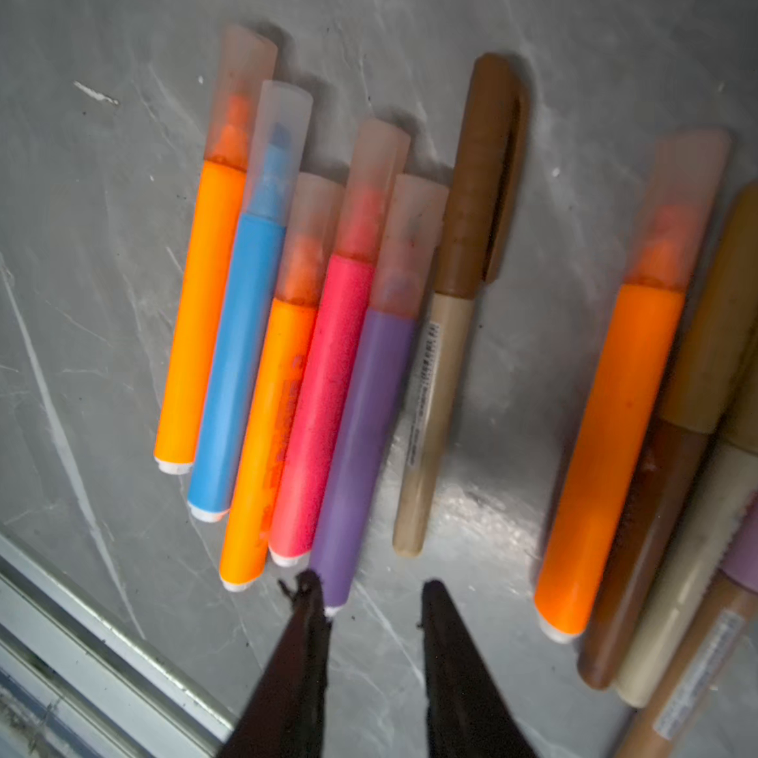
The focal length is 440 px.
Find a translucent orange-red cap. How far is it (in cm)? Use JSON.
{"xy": [248, 53], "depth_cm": 13.0}
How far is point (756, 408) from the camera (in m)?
0.110
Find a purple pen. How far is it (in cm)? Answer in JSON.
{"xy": [414, 221], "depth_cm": 12.1}
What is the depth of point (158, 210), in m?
0.153
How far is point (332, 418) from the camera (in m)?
0.138
